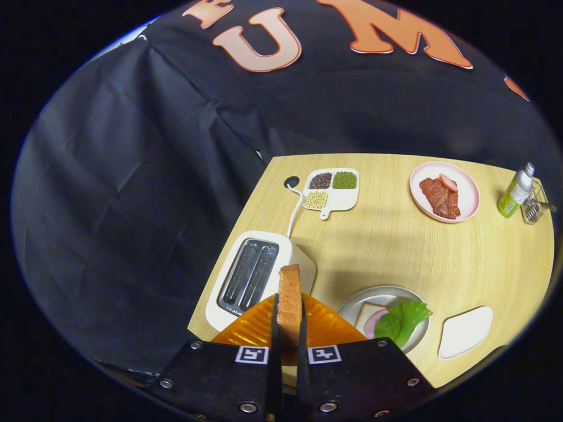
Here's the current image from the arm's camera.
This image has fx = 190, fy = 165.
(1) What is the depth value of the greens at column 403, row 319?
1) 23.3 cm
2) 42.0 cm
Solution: 1)
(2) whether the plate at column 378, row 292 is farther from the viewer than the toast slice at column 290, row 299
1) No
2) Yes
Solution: 2)
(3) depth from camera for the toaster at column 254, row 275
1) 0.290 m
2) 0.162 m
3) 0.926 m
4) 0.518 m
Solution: 1)
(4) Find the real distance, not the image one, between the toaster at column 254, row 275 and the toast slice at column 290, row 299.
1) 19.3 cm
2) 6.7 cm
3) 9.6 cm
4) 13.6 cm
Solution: 1)
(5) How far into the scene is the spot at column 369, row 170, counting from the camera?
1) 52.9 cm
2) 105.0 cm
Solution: 1)
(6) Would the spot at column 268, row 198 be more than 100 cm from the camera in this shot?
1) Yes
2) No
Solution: 2)
